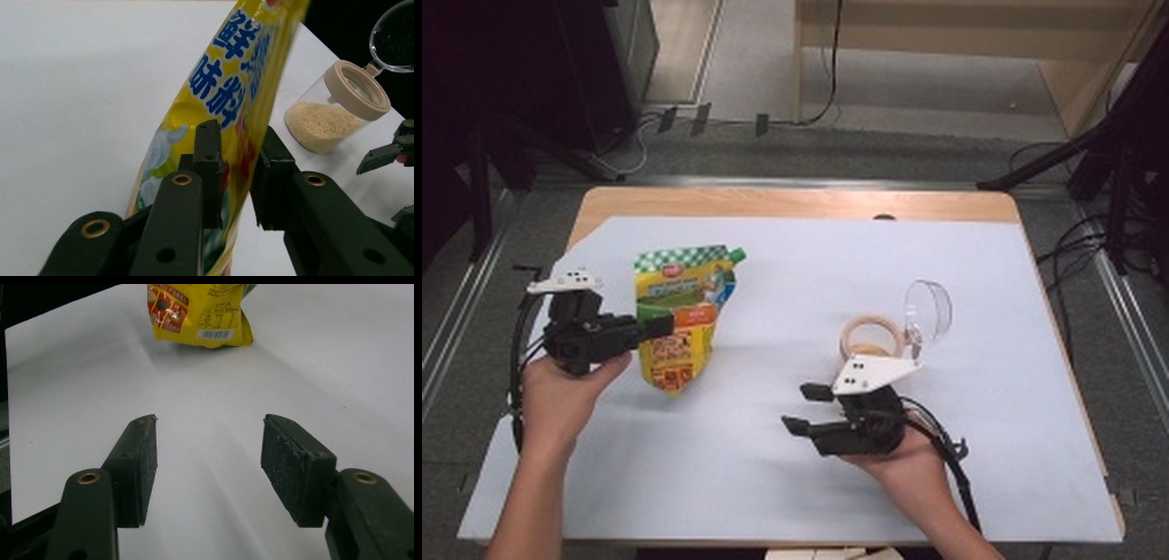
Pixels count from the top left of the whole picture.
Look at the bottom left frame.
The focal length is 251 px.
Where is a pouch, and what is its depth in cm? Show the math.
Location: (200, 313)
Opposite edges: (149, 316), (245, 316)
Size in pixels = 245 − 149 = 96 px
Real size ≈ 8.8 cm
Depth = focal length × real size / size in pixels = 251 × 8.8 / 96 = 23.0 cm
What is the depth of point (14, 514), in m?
0.180
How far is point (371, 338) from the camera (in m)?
0.227
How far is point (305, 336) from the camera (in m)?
0.246
